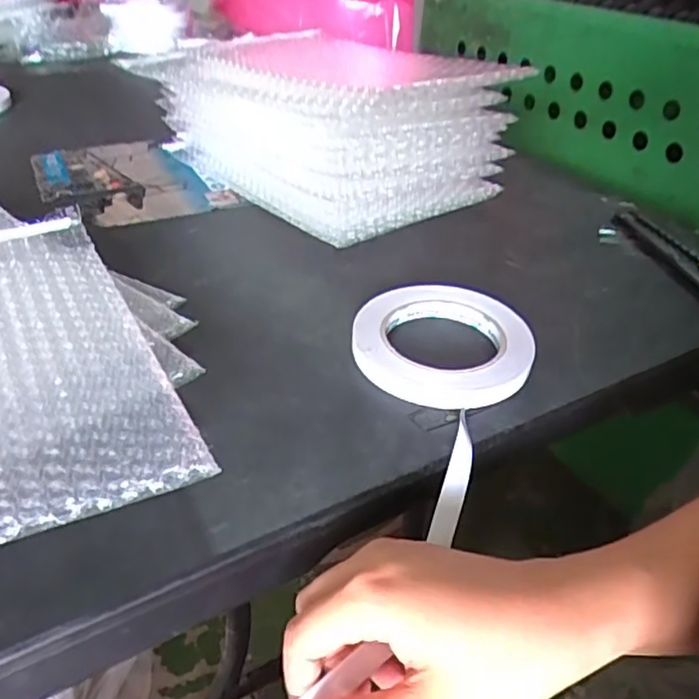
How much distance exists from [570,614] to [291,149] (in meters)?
0.386

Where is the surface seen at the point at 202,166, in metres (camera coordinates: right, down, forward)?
(-0.151, -0.188, 0.643)

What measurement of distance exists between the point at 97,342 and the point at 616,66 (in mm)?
731

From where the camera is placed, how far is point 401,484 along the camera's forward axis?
32.4 cm

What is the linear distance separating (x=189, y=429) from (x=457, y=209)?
378 mm

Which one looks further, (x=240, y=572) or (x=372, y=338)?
(x=372, y=338)

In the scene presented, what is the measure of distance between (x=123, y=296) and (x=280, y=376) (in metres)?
0.112

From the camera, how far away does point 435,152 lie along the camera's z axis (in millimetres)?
537

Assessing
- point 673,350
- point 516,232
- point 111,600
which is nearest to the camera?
point 111,600

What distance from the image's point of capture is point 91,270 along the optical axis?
419 millimetres

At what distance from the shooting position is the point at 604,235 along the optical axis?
1.873ft

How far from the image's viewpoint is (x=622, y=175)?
32.11 inches

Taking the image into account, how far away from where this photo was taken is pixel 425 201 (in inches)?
22.25

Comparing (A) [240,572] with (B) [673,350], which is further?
(B) [673,350]

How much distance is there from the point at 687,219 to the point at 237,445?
648 millimetres

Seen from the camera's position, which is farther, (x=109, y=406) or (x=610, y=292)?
(x=610, y=292)

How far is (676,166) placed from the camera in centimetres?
76.6

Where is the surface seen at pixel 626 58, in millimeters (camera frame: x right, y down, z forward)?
(344, -361, 777)

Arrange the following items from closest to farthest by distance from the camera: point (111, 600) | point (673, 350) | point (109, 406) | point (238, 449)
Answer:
1. point (111, 600)
2. point (109, 406)
3. point (238, 449)
4. point (673, 350)

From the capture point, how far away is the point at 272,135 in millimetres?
507

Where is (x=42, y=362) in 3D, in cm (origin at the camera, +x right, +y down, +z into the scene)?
(-16.3, 0.7, 33.2)

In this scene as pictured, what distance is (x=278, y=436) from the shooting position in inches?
13.54

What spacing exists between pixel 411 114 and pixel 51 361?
0.337 meters
